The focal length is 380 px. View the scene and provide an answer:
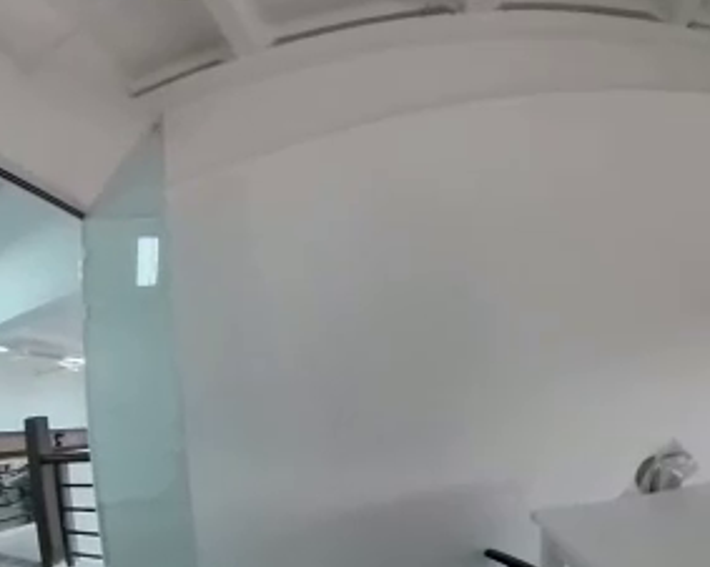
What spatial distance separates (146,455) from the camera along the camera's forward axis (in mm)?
1017

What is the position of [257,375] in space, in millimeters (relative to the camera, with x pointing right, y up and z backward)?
(-416, -389, -1578)

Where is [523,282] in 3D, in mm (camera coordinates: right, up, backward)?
(679, 25, -1596)

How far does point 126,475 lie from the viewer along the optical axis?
3.568 feet

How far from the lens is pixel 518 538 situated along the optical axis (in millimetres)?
1294

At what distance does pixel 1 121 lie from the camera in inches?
47.10

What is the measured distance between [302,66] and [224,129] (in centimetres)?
58.9

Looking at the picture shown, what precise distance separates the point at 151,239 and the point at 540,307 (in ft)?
4.853

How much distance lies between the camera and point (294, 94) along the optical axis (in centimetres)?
216.5

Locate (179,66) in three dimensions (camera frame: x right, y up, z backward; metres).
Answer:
(-1.069, 1.546, -2.371)

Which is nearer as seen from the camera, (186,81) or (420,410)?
(420,410)

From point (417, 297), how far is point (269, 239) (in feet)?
2.311

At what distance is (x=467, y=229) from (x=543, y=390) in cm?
70.2

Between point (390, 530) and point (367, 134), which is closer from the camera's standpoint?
point (390, 530)

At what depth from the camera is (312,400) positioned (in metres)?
1.524

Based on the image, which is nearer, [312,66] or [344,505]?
[344,505]

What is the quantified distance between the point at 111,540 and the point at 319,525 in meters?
0.964

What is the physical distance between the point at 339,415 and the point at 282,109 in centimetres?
167.7

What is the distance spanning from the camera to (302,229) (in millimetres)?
1760

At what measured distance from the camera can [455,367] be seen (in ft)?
4.979

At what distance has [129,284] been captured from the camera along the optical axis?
1.245m
